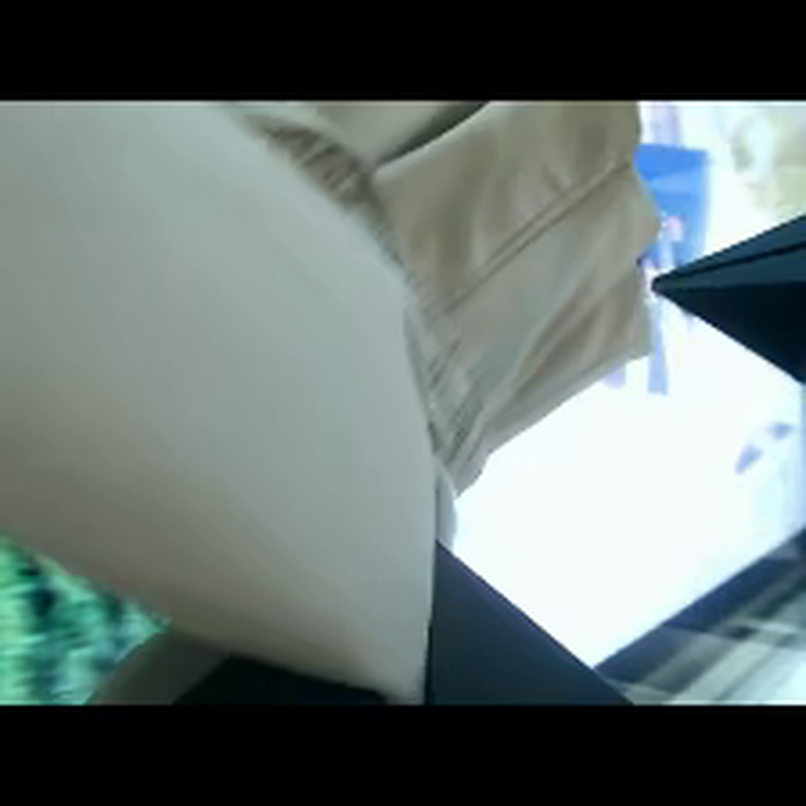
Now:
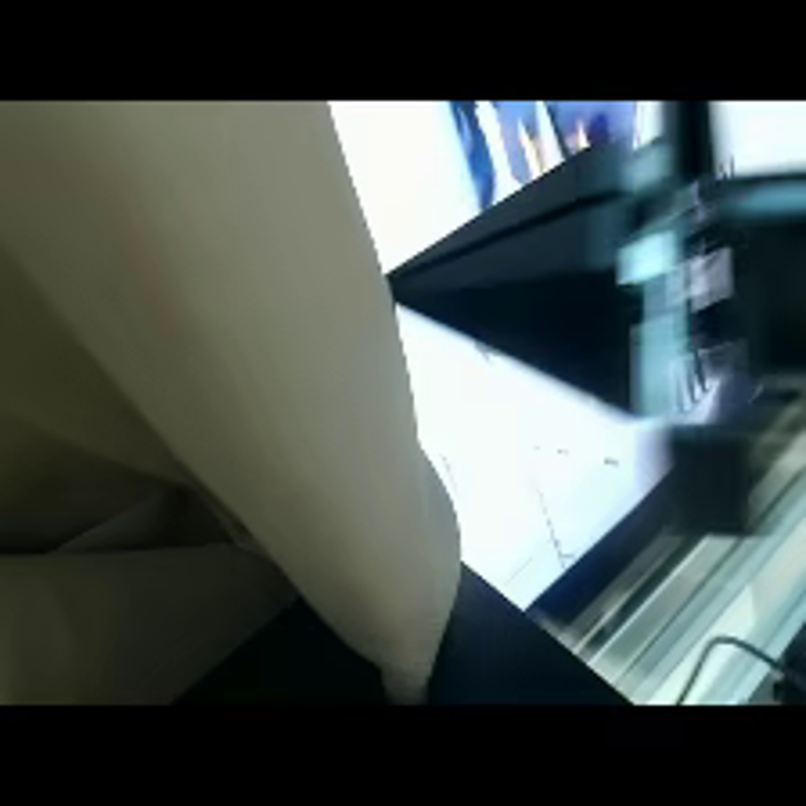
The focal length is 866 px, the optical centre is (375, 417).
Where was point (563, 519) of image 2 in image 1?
[617, 599]
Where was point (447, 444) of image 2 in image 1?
[548, 506]
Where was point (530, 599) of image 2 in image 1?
[588, 655]
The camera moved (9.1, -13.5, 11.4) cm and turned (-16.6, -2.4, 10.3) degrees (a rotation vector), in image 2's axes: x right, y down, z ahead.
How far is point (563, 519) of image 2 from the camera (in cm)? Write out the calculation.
In image 1: (617, 599)
Lens distortion: small
With the camera's turn undone = (617, 599) rotated by (16.6, 2.4, -10.3) degrees = (660, 298)
Parallax in y = 298 - 519 = -221 px
Pixels from centre = 298 - 417 = -119 px
Depth = (focal length · move down - pixels from centre · move ahead) / parallax = (866 · (-13.5) - (-119) · 11.4) / (-221) = (-11691 - (-1356.6)) / (-221) = -10334.4 / (-221) = 46.8 cm
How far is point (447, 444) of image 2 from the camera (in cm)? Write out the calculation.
In image 1: (548, 506)
Lens distortion: small
With the camera's turn undone = (548, 506) rotated by (16.6, 2.4, -10.3) degrees = (580, 217)
Parallax in y = 217 - 444 = -227 px
Pixels from centre = 217 - 417 = -200 px
Depth = (focal length · move down - pixels from centre · move ahead) / parallax = (866 · (-13.5) - (-200) · 11.4) / (-227) = (-11691 - (-2280)) / (-227) = -9411 / (-227) = 41.5 cm
